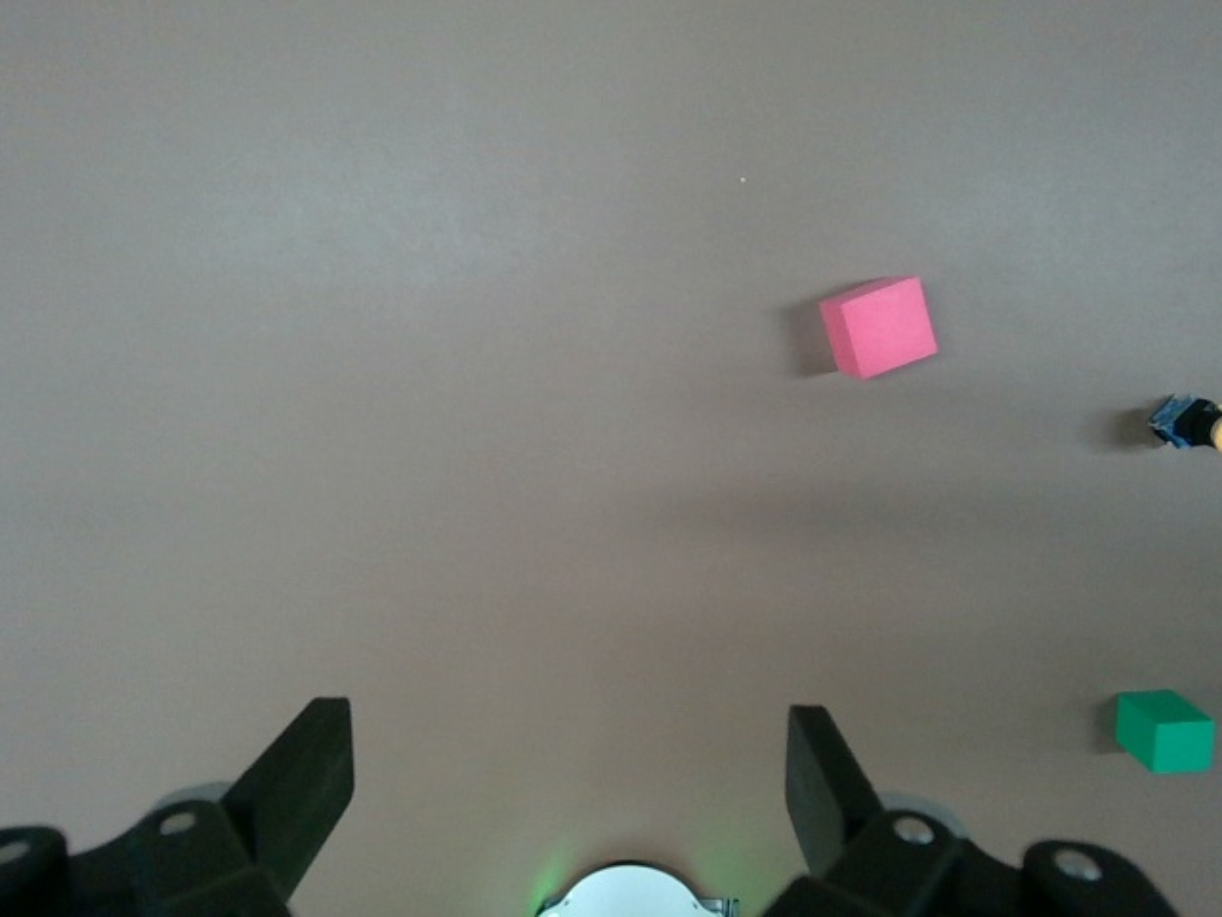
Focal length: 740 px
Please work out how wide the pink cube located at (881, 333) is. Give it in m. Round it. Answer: 0.07 metres
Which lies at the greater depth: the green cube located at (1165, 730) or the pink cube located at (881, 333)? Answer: the green cube
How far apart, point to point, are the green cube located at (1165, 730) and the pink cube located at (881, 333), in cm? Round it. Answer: 44 centimetres
